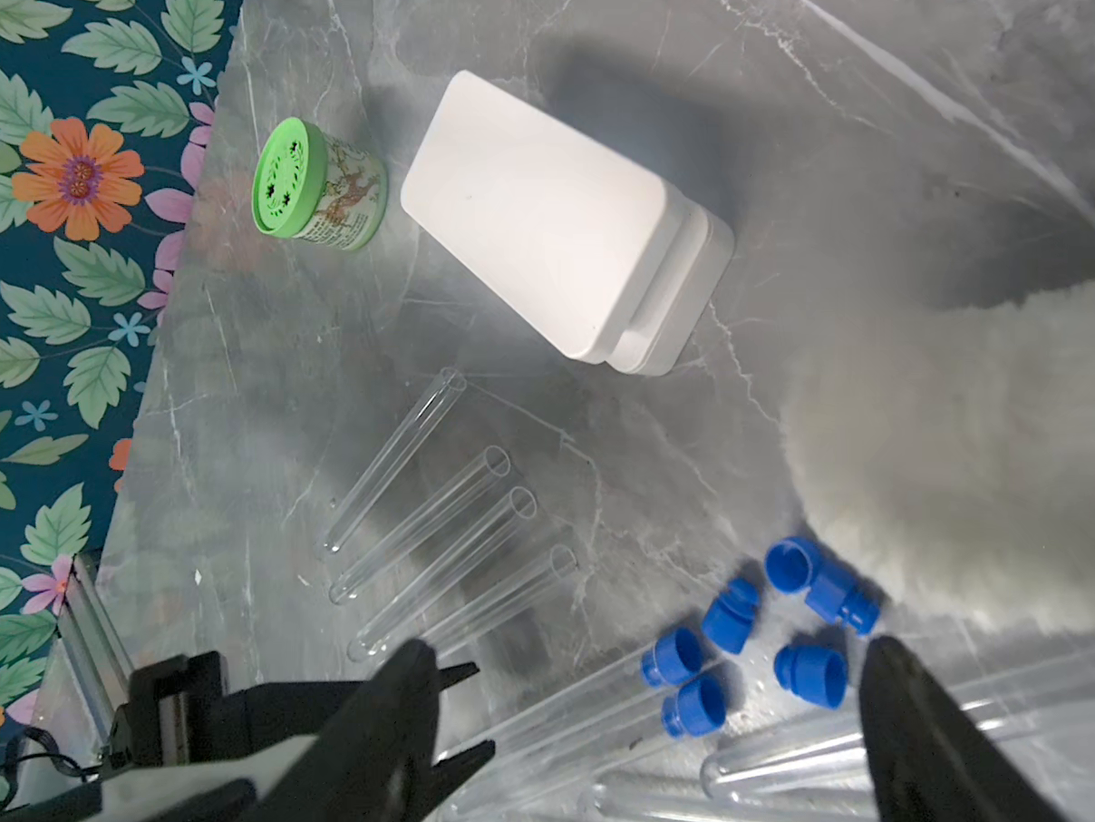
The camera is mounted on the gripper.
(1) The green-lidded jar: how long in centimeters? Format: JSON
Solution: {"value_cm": 8.5}
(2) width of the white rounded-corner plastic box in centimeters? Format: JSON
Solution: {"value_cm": 6.4}
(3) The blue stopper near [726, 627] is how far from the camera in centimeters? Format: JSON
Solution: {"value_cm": 20.8}
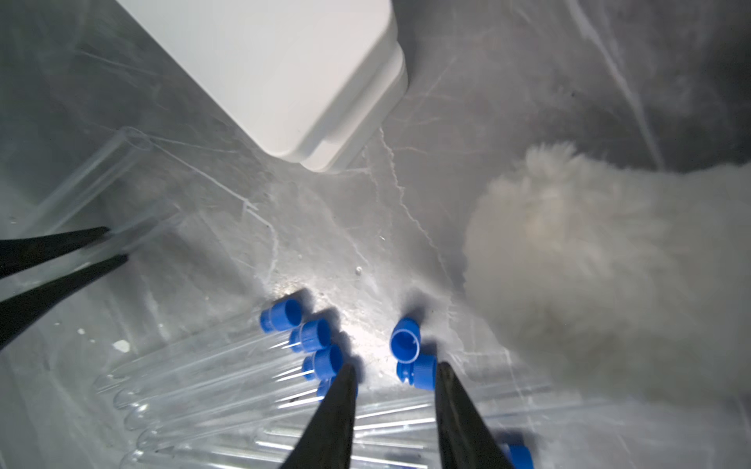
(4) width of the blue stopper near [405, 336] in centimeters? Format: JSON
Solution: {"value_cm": 1.5}
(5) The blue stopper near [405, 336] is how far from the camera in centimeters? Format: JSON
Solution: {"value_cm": 13.6}
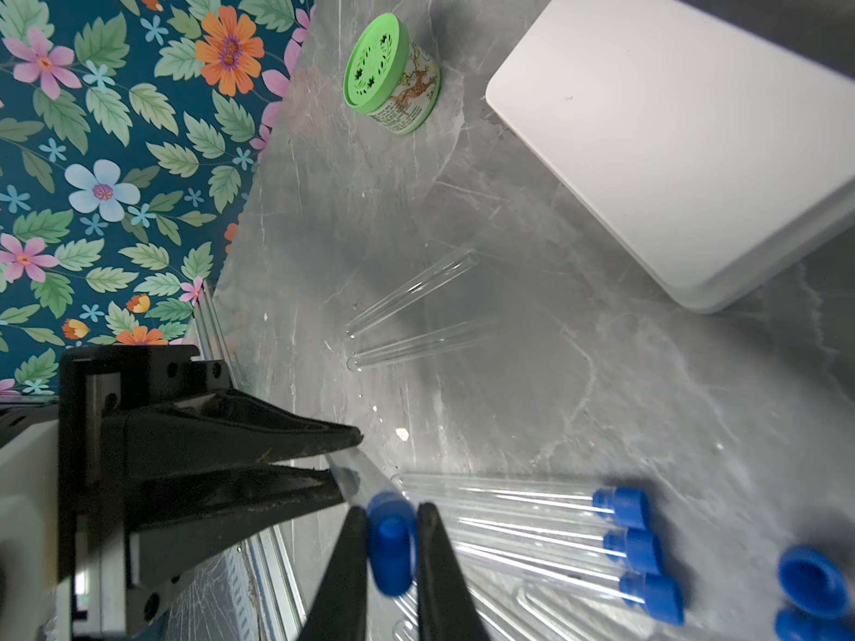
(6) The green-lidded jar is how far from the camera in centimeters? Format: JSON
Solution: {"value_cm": 27.2}
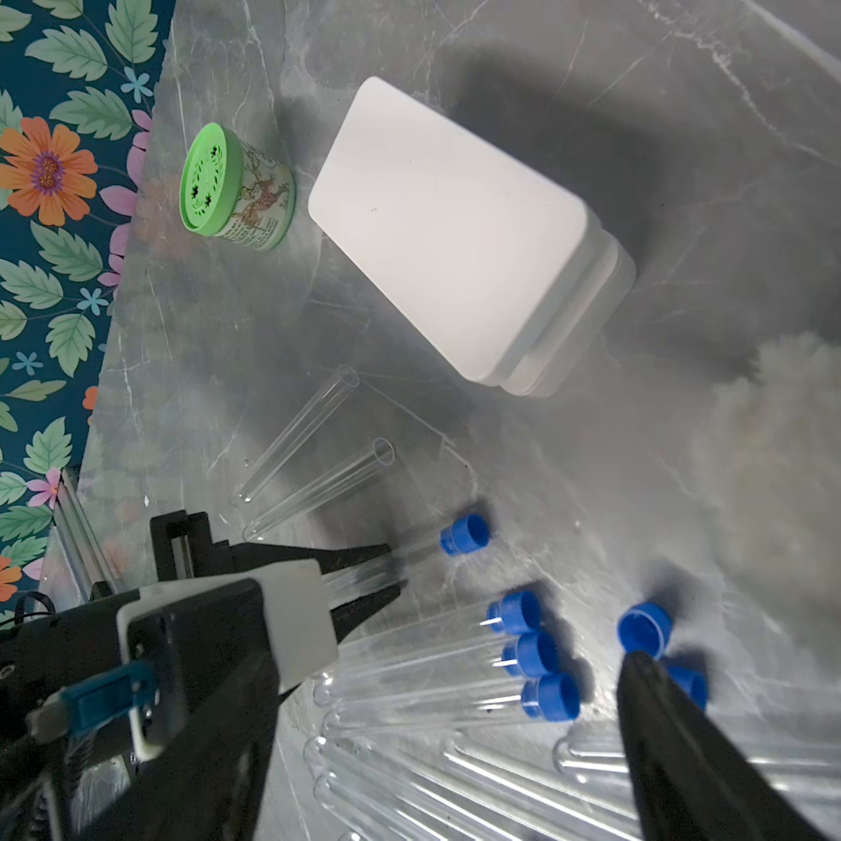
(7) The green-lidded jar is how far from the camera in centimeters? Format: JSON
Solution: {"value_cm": 30.7}
